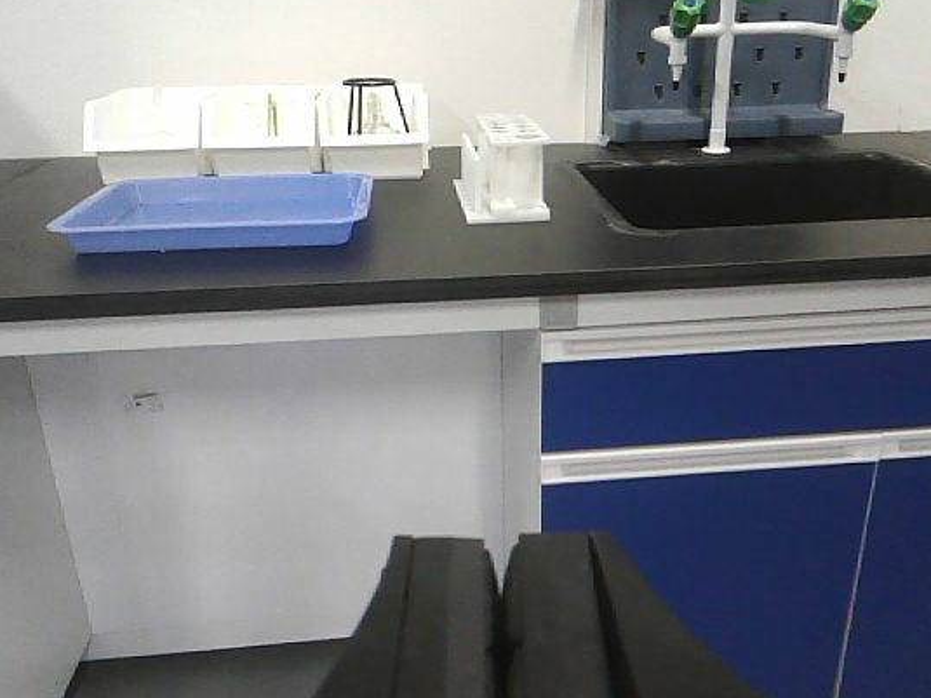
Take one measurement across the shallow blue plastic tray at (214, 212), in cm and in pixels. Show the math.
True span ≈ 33.0 cm
Edge pixels: (56, 218), (367, 208)
Span in pixels = √((367 - 56)² + (218 - 208)²) = 311 px
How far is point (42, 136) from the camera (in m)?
1.445
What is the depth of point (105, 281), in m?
0.843
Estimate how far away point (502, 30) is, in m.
1.444
